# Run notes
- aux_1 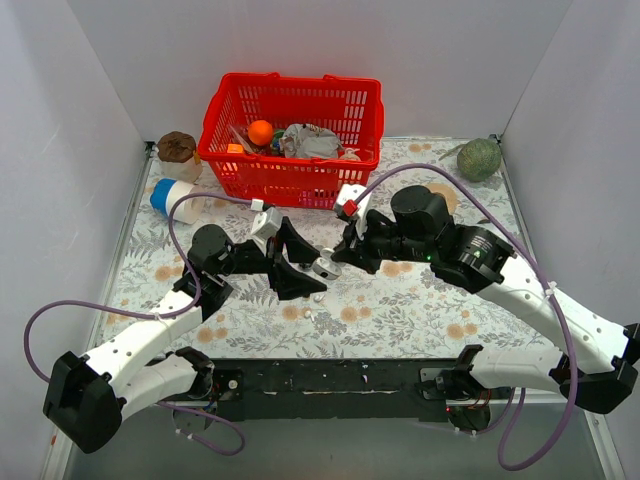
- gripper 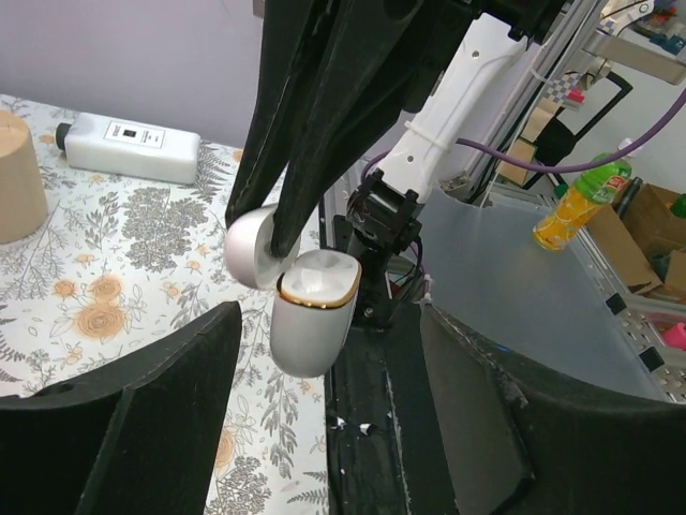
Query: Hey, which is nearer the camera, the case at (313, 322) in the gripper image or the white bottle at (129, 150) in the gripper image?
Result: case
